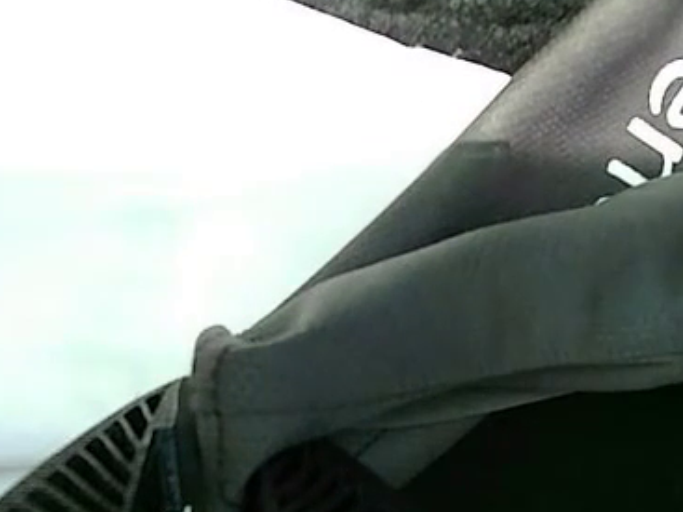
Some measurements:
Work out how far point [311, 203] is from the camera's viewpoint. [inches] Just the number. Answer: 6.4
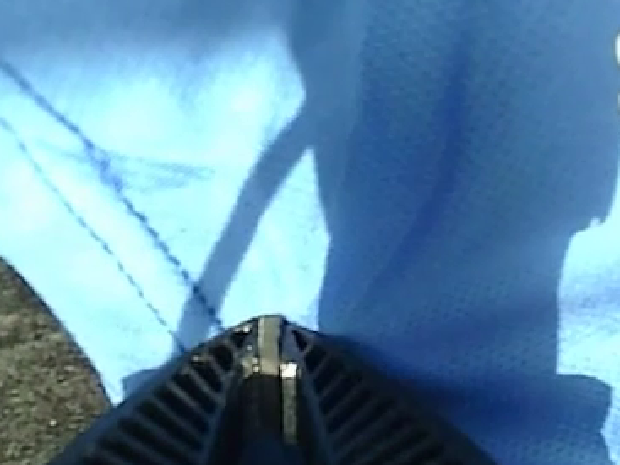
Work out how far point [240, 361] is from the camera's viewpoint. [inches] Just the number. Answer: 4.5
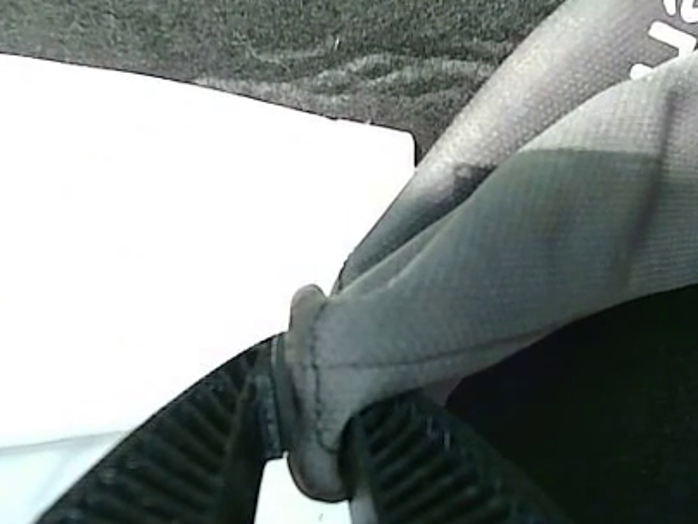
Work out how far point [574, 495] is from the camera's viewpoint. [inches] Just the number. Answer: 9.5
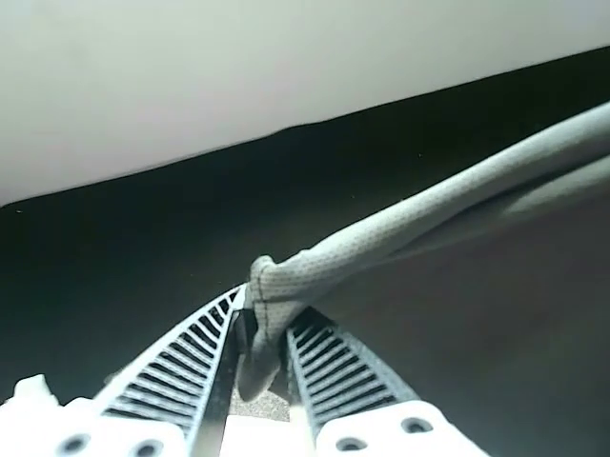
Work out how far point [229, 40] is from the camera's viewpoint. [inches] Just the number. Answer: 16.9
